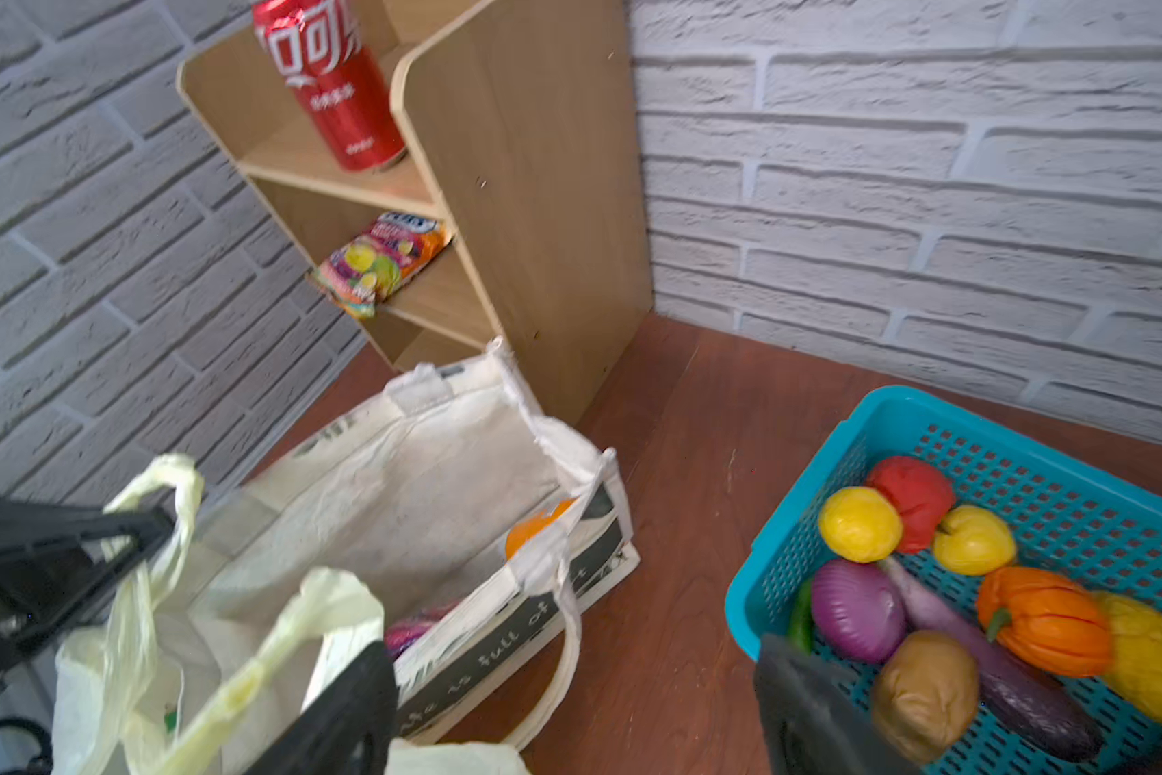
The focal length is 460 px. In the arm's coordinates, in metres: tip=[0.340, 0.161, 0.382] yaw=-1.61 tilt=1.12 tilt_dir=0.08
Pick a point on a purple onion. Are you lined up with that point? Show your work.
Purple onion: at (859, 617)
Where the gripper would land if it went straight down: (673, 739)
Gap right in the picture ≈ 0.154 m
Gap up in the picture ≈ 0.069 m
Picture right, in the arm's axes = (cos(yaw), sin(yaw)) = (cos(-1.61), sin(-1.61)) = (-0.039, -0.999)
Picture up, in the arm's axes = (-sin(yaw), cos(yaw)) = (0.999, -0.039)
Move = gap right × picture right + gap up × picture up = 0.154 × (-0.039, -0.999) + 0.069 × (0.999, -0.039) = (0.063, -0.157) m
Goal = tip + move = (0.340, 0.161) + (0.063, -0.157) = (0.403, 0.004) m
Length of the move = √(0.063² + (-0.157)²) = 0.169 m
Lined up (within 0.02 m)? 0.169 ≥ 0.02, so no
